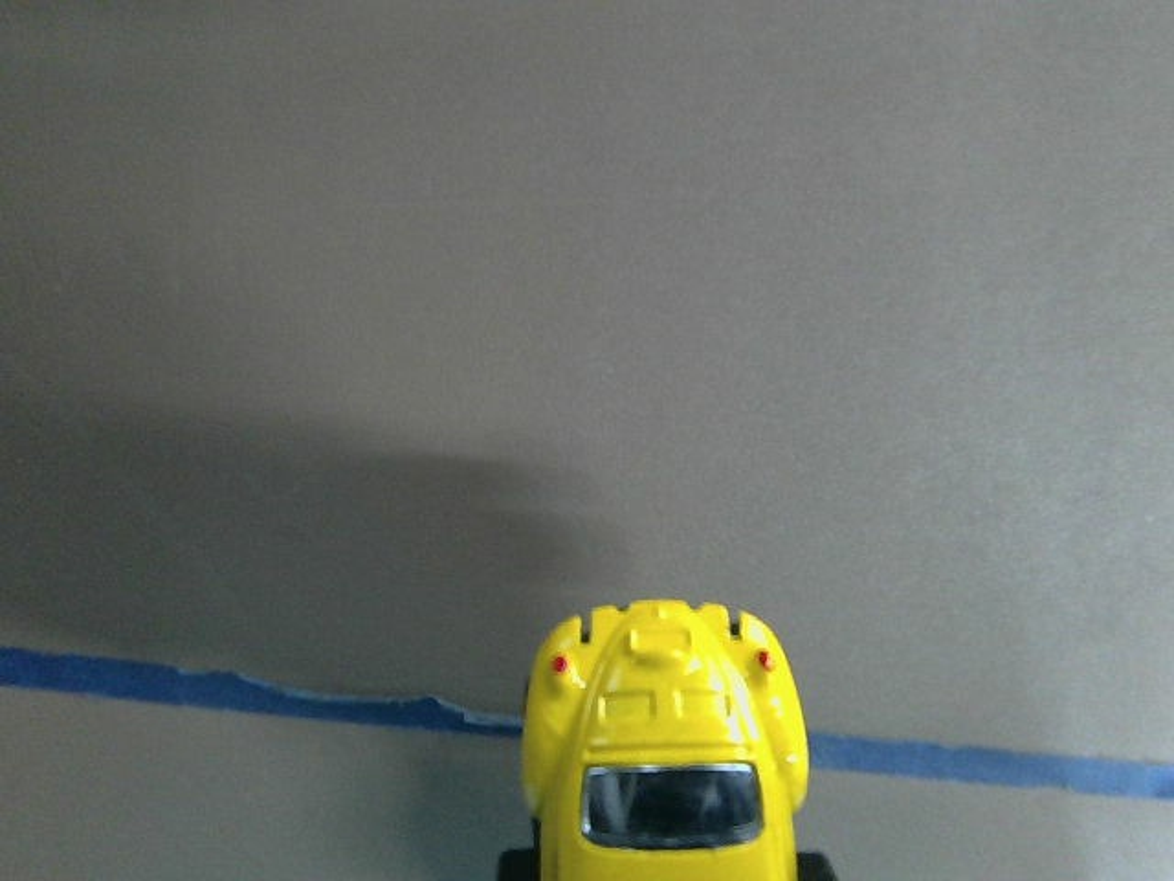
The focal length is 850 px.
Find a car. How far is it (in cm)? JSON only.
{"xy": [666, 735], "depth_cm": 12.4}
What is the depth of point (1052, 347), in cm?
18.8
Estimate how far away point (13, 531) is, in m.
0.19
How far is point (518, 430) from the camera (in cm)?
18.9
